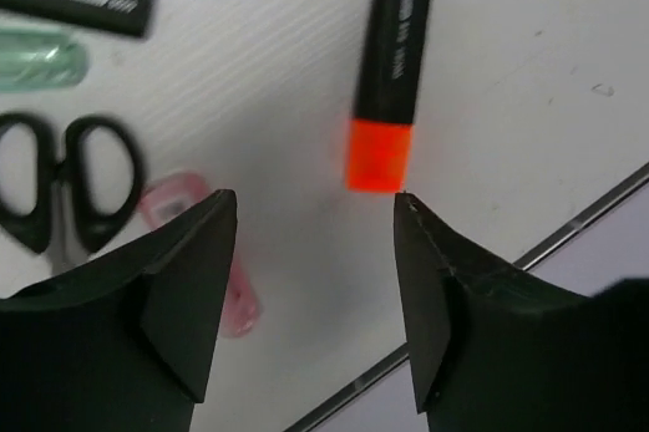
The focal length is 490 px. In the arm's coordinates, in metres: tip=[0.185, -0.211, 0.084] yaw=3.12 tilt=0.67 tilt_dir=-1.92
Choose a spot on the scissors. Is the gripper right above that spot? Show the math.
Scissors: at (34, 229)
Going straight down, the gripper lands at: (278, 144)
Offset right in the picture ~ -0.103 m
Offset up in the picture ~ -0.030 m
Picture right, in the arm's axes = (cos(yaw), sin(yaw)) = (cos(3.12), sin(3.12)) = (-1.000, 0.022)
Picture up, in the arm's axes = (-sin(yaw), cos(yaw)) = (-0.022, -1.000)
Move = offset right * picture right + offset up * picture up = -0.103 * (-1.000, 0.022) + (-0.030) * (-0.022, -1.000) = (0.104, 0.028) m
Goal = tip + move = (0.185, -0.211) + (0.104, 0.028) = (0.289, -0.183) m
Length of the move = sqrt(0.104**2 + 0.028**2) = 0.108 m
Lined up (within 0.02 m)? 0.108 >= 0.02, so no
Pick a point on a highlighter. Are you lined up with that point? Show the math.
Highlighter: at (383, 118)
Going straight down, the gripper lands at: (278, 144)
Offset right in the picture ~ 0.042 m
Offset up in the picture ~ 0.013 m
Picture right, in the arm's axes = (cos(yaw), sin(yaw)) = (cos(3.12), sin(3.12)) = (-1.000, 0.022)
Picture up, in the arm's axes = (-sin(yaw), cos(yaw)) = (-0.022, -1.000)
Move = offset right * picture right + offset up * picture up = 0.042 * (-1.000, 0.022) + 0.013 * (-0.022, -1.000) = (-0.042, -0.012) m
Goal = tip + move = (0.185, -0.211) + (-0.042, -0.012) = (0.143, -0.223) m
Length of the move = sqrt((-0.042)**2 + (-0.012)**2) = 0.044 m
Lined up (within 0.02 m)? 0.044 >= 0.02, so no
